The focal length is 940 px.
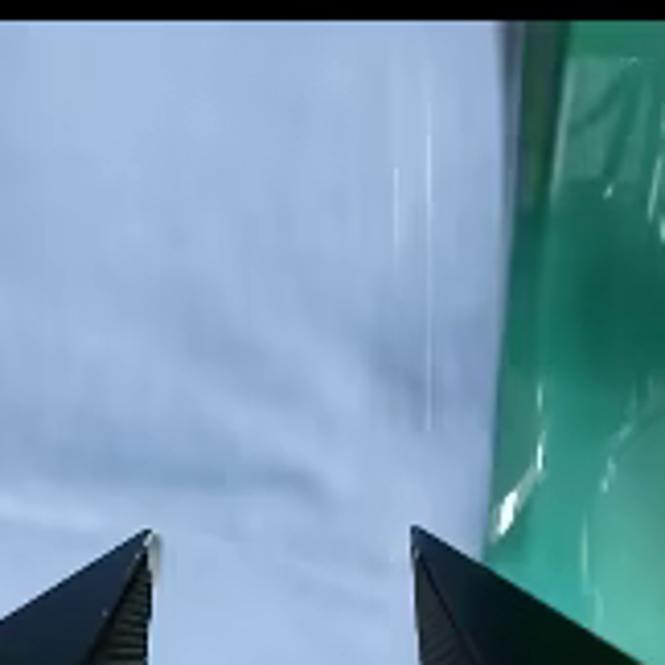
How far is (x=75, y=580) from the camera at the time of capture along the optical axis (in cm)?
13.5

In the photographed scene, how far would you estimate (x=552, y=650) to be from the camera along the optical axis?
4.82 inches

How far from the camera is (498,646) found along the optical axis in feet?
0.435

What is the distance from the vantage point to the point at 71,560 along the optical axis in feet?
0.835

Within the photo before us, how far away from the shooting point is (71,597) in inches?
5.06

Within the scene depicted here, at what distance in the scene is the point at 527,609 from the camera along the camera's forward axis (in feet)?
0.448

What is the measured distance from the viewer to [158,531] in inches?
9.85

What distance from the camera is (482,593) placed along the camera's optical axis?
144 mm

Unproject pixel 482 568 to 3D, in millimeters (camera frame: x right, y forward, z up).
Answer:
(24, 153, -38)

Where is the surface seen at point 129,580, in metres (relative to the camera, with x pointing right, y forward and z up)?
(-0.031, 0.139, -0.038)

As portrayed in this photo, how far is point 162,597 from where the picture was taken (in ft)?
0.852
